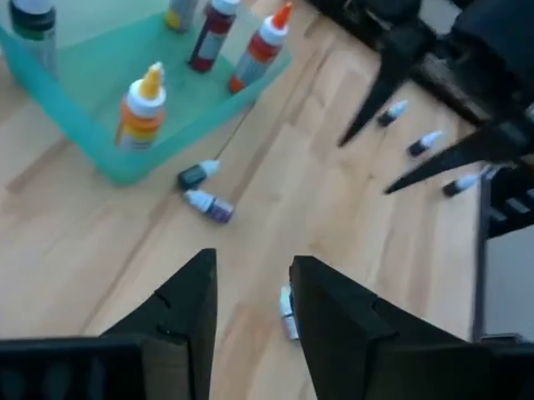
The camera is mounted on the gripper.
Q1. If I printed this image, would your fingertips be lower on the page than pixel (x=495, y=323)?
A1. No.

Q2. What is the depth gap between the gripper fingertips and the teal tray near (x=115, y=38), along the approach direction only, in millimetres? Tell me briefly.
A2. 351 millimetres.

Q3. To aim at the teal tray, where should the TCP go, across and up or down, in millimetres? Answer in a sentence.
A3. Go 137 millimetres to the left and 93 millimetres up.

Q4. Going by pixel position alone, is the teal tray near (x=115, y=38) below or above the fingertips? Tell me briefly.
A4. In the photo, the teal tray near (x=115, y=38) is above the fingertips.

